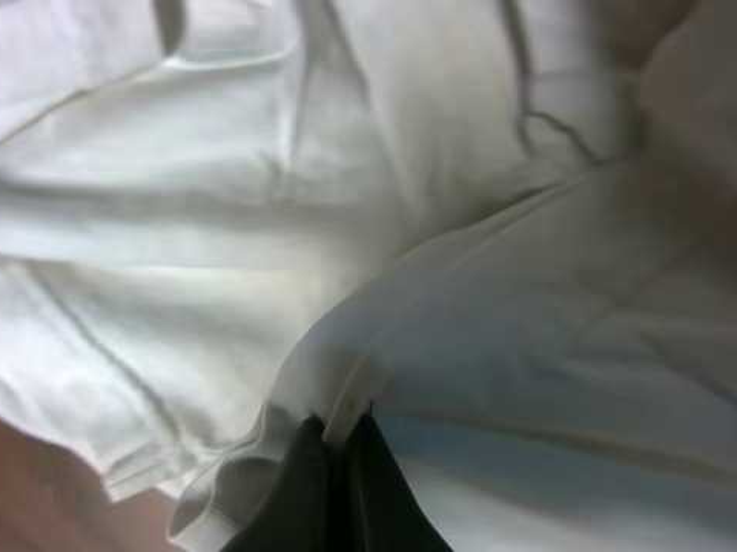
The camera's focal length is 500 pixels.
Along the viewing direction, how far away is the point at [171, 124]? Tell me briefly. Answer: The point at [171, 124] lies at roughly 12.6 cm from the camera.
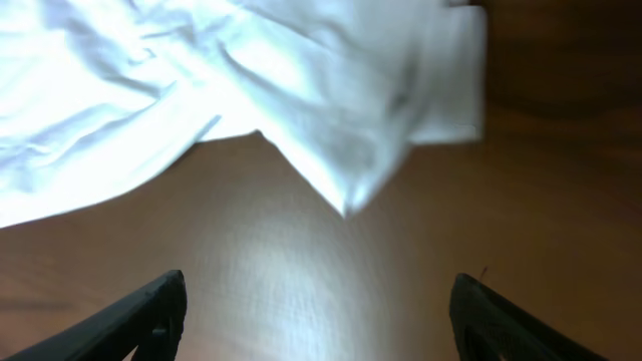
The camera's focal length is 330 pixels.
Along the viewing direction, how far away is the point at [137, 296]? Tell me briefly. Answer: The point at [137, 296] lies at roughly 7.5 cm from the camera.
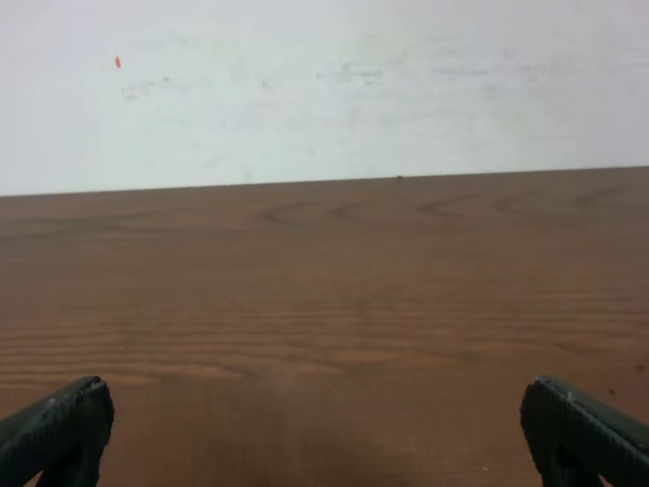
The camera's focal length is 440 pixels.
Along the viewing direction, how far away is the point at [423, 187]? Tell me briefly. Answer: The point at [423, 187] lies at roughly 59.5 cm from the camera.
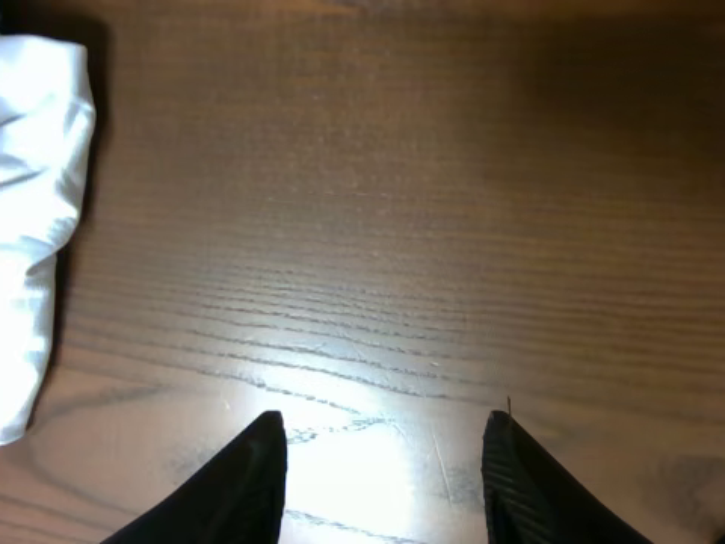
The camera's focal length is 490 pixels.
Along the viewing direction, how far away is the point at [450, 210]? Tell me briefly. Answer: The point at [450, 210] lies at roughly 21.3 cm from the camera.
